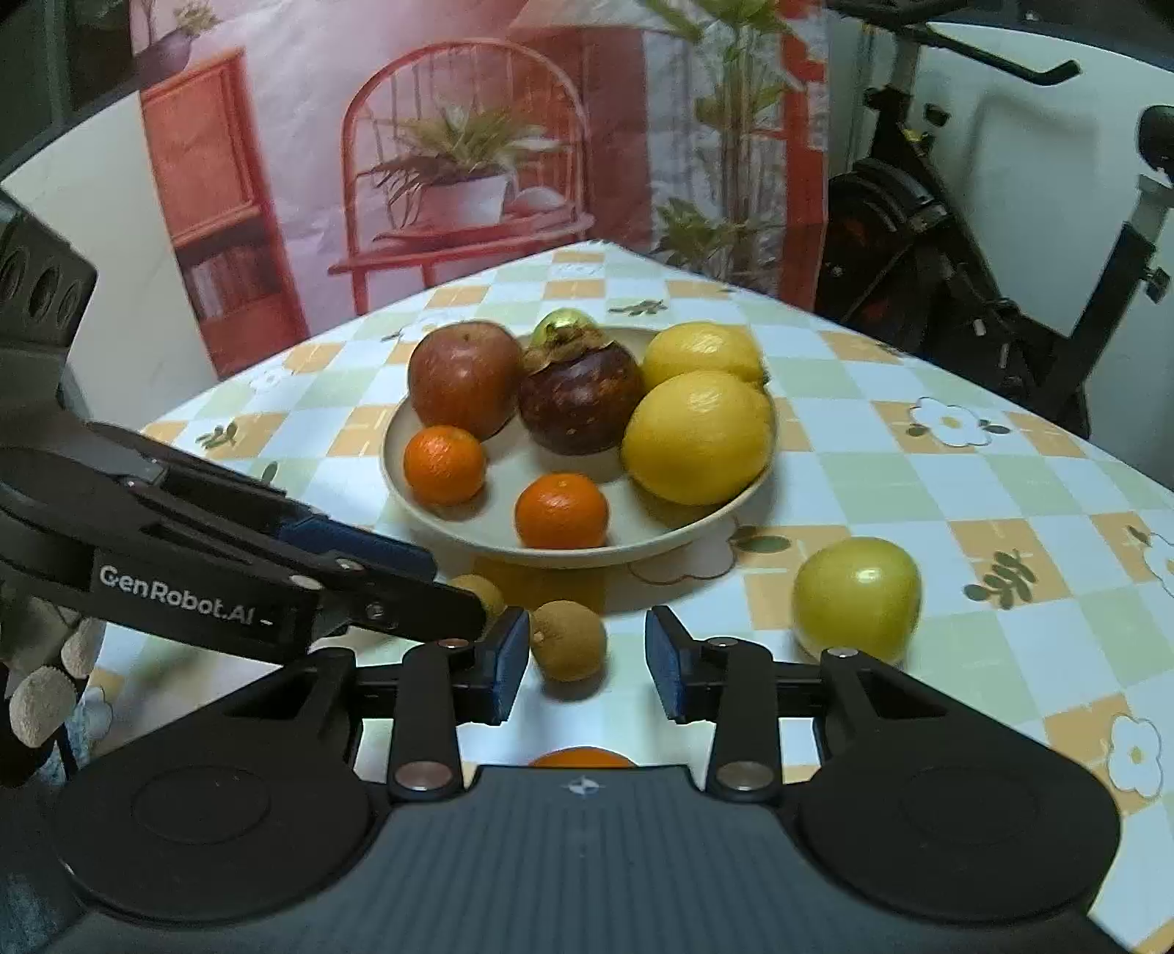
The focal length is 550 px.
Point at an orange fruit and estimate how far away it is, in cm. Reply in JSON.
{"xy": [560, 511], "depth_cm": 19.9}
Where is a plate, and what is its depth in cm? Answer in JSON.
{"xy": [486, 521], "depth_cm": 23.6}
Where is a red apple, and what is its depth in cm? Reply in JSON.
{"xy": [467, 365], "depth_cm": 24.9}
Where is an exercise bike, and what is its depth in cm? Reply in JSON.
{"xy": [907, 276], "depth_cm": 87.9}
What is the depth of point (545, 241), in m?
0.87
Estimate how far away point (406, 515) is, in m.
0.25
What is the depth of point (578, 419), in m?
0.23
